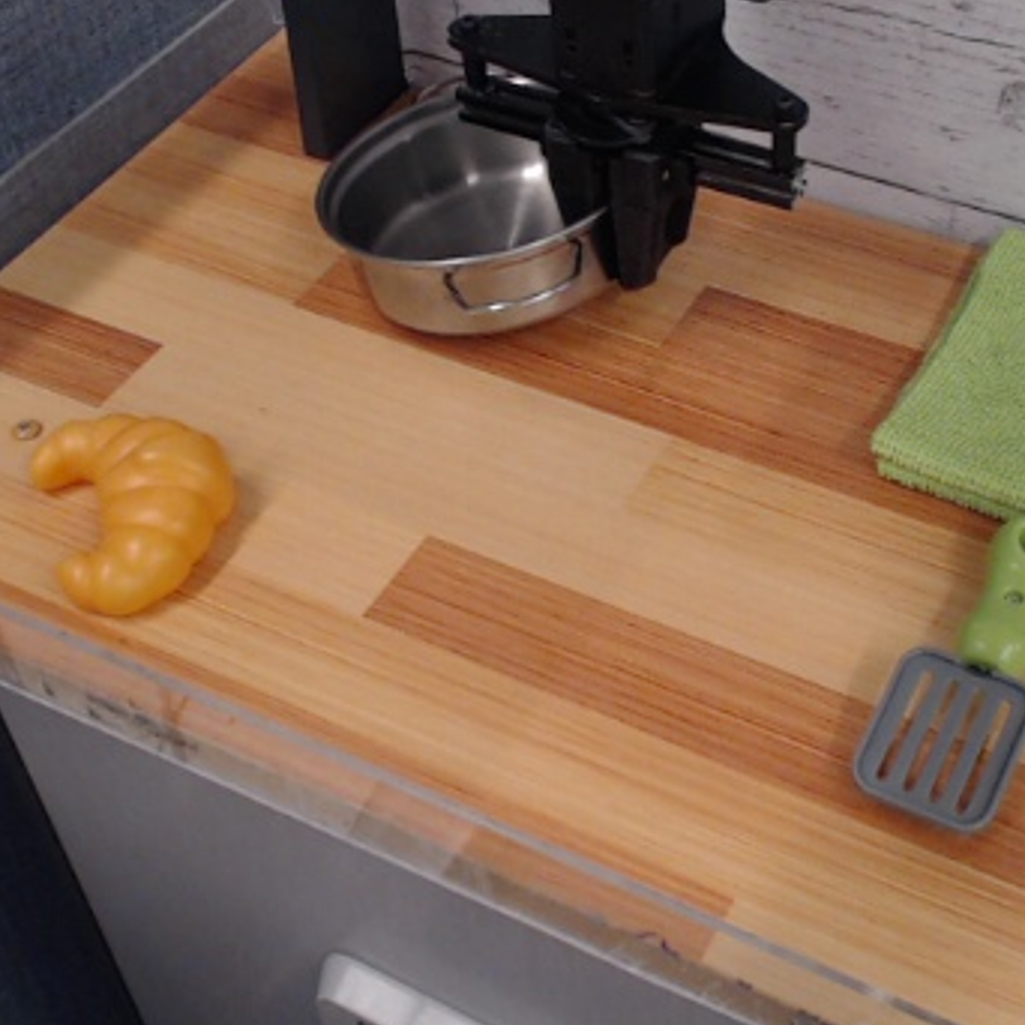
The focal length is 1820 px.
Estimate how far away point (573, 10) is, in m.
0.452
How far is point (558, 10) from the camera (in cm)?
45.5
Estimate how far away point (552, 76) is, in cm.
47.2
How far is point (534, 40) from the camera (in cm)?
48.3
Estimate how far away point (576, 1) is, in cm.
45.0
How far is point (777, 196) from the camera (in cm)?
47.5
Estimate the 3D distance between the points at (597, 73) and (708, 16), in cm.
3.9
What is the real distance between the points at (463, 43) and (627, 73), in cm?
5.3
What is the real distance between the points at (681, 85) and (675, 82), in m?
0.002
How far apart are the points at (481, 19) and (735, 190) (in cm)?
8.4
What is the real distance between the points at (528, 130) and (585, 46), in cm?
4.5
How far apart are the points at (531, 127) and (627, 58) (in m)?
0.050
